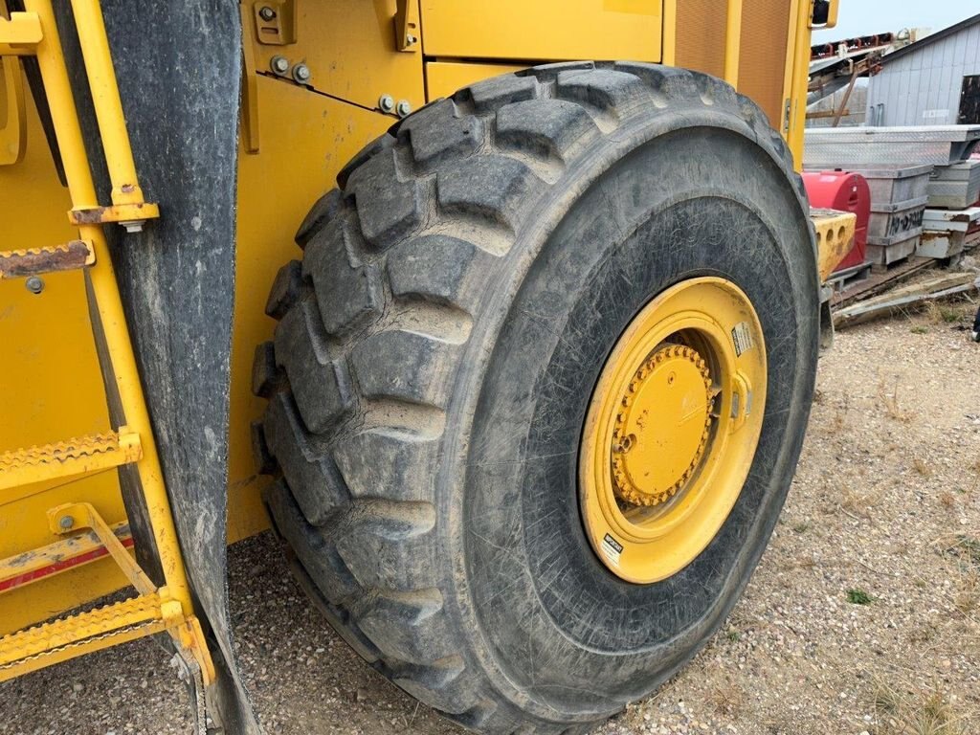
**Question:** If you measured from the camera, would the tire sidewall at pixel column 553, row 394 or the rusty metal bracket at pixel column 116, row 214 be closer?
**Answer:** the rusty metal bracket

